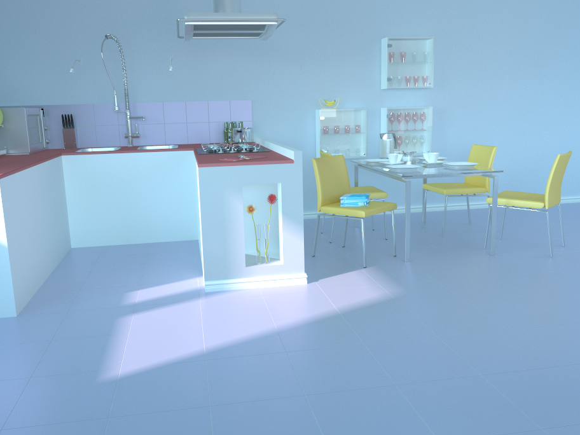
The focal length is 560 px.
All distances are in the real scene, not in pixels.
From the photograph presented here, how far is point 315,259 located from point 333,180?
0.58m

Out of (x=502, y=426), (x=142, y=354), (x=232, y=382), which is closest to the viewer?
(x=502, y=426)

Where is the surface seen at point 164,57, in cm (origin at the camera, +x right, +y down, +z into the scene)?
(-109, -139, 489)

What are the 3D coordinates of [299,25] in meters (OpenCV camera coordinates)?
(0.09, -1.71, 5.06)

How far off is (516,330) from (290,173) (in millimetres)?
1458

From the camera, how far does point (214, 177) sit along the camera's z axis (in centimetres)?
320

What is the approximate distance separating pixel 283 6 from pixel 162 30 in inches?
42.5

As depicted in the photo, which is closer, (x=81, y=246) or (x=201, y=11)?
(x=81, y=246)

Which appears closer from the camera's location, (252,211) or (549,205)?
(252,211)

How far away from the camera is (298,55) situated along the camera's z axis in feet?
16.7

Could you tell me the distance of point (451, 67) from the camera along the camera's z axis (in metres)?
5.39

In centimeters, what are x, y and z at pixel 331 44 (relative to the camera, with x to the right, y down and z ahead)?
(37, -157, 514)

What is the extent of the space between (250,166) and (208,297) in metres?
0.78

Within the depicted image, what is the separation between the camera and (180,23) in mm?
4869

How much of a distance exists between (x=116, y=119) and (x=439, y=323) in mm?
3396

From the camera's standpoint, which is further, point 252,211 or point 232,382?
point 252,211

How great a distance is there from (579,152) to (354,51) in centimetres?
259

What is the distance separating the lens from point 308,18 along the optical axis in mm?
5060

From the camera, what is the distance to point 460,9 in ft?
17.4

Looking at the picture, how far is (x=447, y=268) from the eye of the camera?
12.0 ft

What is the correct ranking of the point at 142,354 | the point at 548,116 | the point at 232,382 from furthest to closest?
the point at 548,116
the point at 142,354
the point at 232,382

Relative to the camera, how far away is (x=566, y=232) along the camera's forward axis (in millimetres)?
4581

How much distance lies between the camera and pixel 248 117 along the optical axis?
511 centimetres
